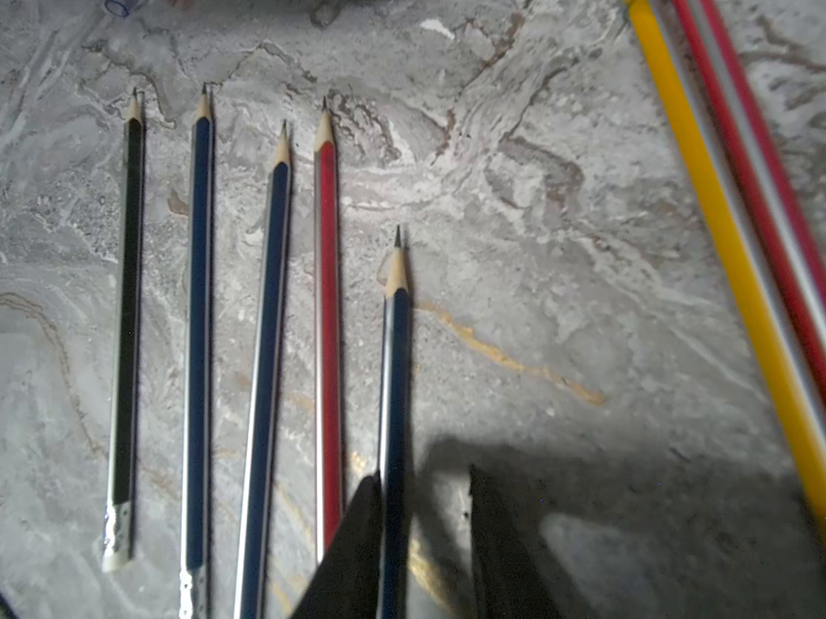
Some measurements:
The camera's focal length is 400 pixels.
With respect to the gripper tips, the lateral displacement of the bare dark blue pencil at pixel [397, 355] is 0.01 metres to the left.
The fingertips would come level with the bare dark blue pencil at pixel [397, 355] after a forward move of 0.03 metres.
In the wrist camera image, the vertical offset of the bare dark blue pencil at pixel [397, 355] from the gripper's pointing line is 0.02 metres up.
